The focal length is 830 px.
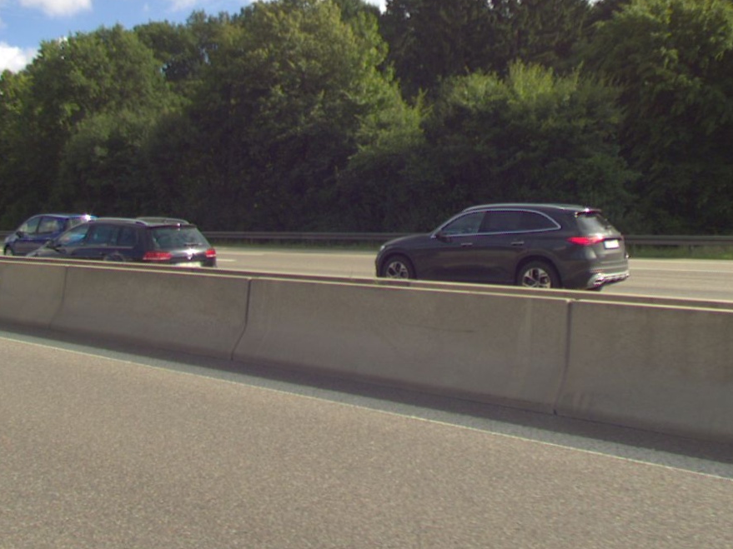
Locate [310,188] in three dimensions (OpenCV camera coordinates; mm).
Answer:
(-3165, -4659, 45972)

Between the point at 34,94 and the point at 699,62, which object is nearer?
the point at 699,62

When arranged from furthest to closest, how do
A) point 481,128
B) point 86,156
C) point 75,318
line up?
point 86,156 → point 481,128 → point 75,318

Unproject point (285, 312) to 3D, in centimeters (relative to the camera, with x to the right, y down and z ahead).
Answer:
(-79, 36, 807)

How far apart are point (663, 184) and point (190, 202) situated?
28.4m

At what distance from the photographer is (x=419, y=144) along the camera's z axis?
135 feet

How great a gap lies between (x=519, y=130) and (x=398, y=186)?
28.5 feet

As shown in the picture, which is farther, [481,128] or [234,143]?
[234,143]

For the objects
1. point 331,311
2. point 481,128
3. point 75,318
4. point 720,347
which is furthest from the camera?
point 481,128

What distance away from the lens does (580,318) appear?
20.4ft

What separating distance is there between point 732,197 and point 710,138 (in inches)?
180

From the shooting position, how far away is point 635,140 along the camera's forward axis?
4606 cm

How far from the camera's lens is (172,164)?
180 feet

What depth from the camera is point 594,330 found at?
6132 mm

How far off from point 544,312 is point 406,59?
71.3 m

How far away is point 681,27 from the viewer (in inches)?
1773

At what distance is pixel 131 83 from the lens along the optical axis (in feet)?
217

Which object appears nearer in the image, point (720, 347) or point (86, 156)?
point (720, 347)

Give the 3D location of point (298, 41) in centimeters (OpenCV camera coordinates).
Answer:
(-381, -1275, 4579)

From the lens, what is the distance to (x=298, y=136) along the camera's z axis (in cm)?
4368

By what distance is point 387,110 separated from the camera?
44.7 m

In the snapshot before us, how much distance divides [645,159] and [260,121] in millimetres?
21288

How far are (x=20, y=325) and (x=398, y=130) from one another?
3568 cm
